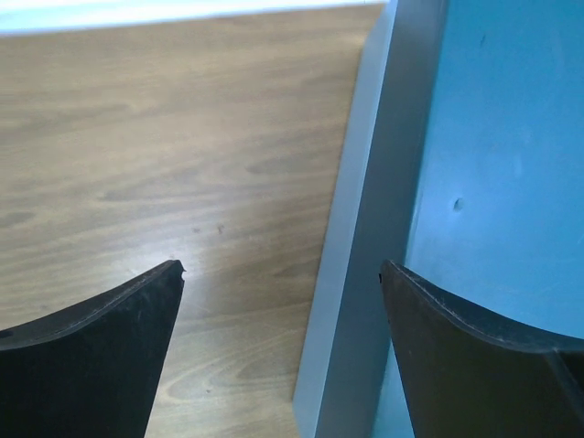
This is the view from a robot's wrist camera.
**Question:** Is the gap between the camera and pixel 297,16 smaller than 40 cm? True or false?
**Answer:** true

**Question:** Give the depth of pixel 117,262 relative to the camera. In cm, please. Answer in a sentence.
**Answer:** Pixel 117,262 sits 29.2 cm from the camera.

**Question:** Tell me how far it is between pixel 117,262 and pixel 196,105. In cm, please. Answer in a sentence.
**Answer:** In the real scene, pixel 117,262 and pixel 196,105 are separated by 14.7 cm, point to point.

